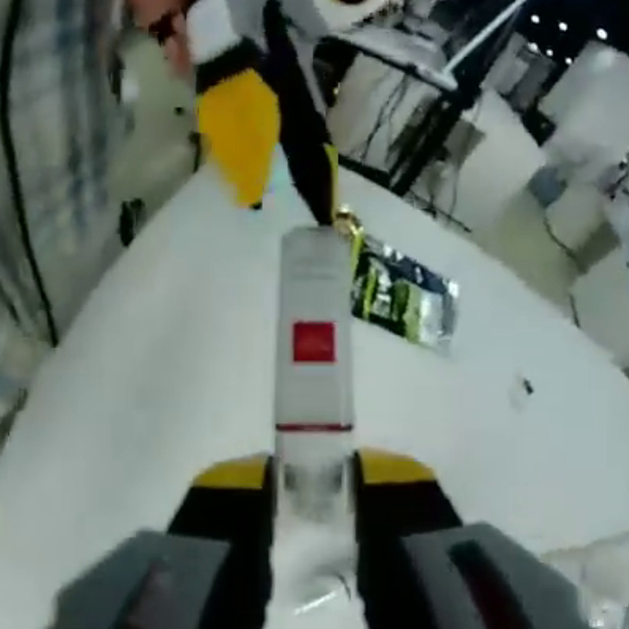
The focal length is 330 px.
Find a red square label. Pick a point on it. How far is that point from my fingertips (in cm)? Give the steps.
Where the fingertips would meet: at (342, 441), depth: about 12.8 cm
Red square label: at (310, 337), depth: about 11.6 cm
Ahead = object depth - fingertip depth = 11.6 - 12.8 = -1.2 cm
Right of the fingertips: about -1.3 cm
Down from the fingertips: about -4.4 cm
Straight-line distance = sqrt(ahead^2 + right^2 + down^2) = sqrt((-1.2)^2 + (-1.3)^2 + (-4.4)^2) = 4.7 cm
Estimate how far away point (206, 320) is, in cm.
26.7
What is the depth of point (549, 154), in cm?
300.3
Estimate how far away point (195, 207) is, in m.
0.321
